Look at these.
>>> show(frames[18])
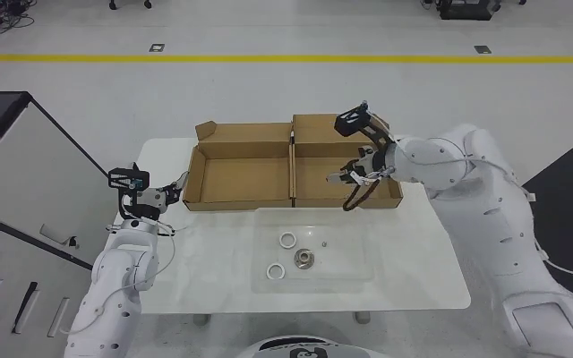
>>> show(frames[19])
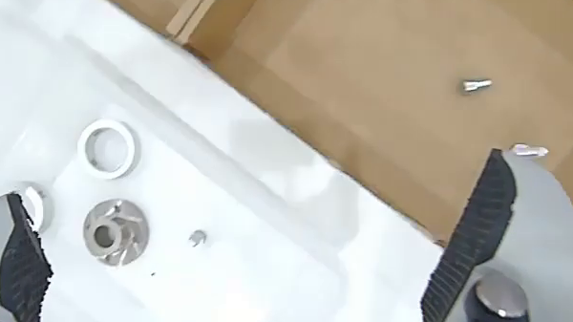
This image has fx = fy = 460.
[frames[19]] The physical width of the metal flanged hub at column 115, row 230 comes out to 51 mm.
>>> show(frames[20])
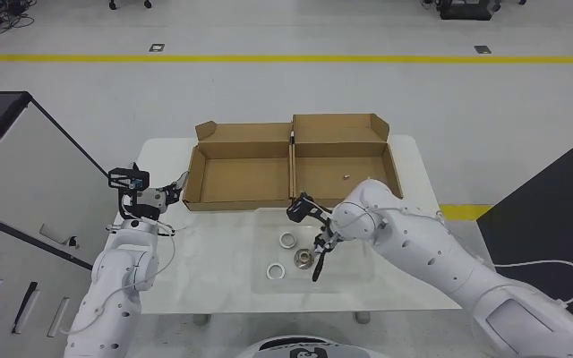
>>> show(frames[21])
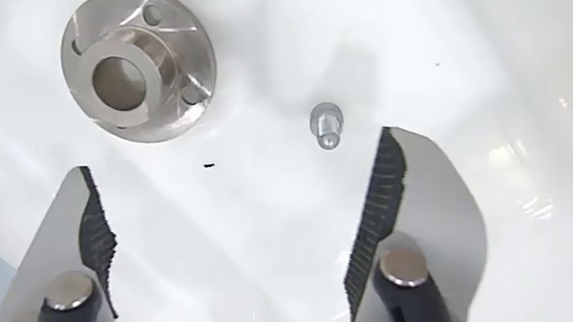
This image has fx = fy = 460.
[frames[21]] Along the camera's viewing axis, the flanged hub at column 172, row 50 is 154 mm out.
